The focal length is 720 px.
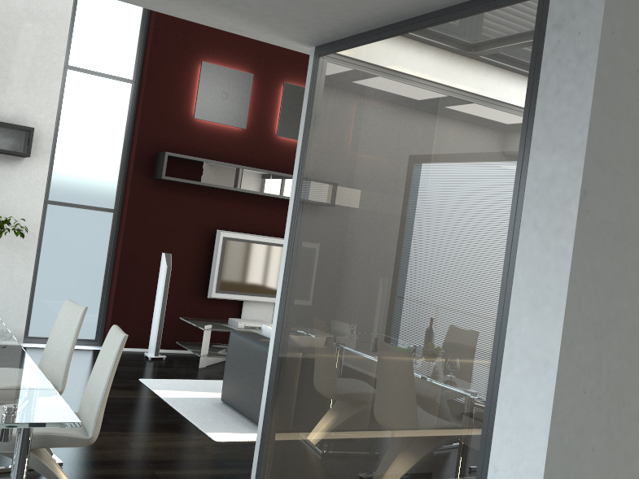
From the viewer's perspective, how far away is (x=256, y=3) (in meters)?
3.54

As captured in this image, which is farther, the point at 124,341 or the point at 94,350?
the point at 94,350

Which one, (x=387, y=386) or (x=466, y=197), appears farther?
(x=387, y=386)

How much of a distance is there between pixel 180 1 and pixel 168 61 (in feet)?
15.3

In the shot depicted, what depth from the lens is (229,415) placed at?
19.8 ft

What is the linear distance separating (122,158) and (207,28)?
1.83m

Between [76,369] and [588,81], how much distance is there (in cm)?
575

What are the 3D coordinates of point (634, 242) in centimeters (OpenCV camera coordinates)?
(116, 1, 270)

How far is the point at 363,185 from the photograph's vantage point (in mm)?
3649

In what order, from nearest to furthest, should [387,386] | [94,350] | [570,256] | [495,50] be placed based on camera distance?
[570,256] < [495,50] < [387,386] < [94,350]

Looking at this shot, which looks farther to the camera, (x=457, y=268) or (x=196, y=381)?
(x=196, y=381)

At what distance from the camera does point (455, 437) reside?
9.56ft

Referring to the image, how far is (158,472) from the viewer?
4.51m

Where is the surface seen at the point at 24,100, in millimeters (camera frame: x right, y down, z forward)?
(-3077, -1448, 7379)

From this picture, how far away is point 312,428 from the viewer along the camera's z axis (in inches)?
149

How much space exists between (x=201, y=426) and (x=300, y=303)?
6.82 feet

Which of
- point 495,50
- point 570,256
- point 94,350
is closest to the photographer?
point 570,256

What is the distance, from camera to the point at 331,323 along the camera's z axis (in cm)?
375

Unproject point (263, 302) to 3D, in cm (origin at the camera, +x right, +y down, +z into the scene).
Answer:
(-70, 78, 895)

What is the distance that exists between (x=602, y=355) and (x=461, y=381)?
1.81 ft

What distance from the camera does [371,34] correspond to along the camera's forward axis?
12.2 feet

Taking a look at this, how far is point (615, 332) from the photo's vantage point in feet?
8.79

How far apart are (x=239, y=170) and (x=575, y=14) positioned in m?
6.08
